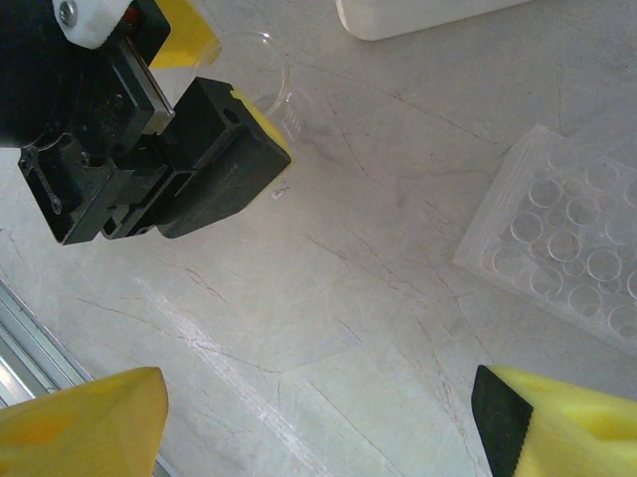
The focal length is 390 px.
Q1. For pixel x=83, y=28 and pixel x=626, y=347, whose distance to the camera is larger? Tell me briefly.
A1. When pixel x=83, y=28 and pixel x=626, y=347 are compared by camera distance, the farther is pixel x=626, y=347.

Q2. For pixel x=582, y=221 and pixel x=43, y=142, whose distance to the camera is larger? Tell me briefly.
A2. When pixel x=582, y=221 and pixel x=43, y=142 are compared by camera distance, the farther is pixel x=582, y=221.

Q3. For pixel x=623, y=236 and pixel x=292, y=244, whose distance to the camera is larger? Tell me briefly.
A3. When pixel x=623, y=236 and pixel x=292, y=244 are compared by camera distance, the farther is pixel x=292, y=244.

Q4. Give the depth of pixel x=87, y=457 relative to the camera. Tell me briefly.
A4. The distance between the lens and pixel x=87, y=457 is 6.3 centimetres.

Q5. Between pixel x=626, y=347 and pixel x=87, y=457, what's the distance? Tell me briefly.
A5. The distance separating pixel x=626, y=347 and pixel x=87, y=457 is roughly 24.7 centimetres.

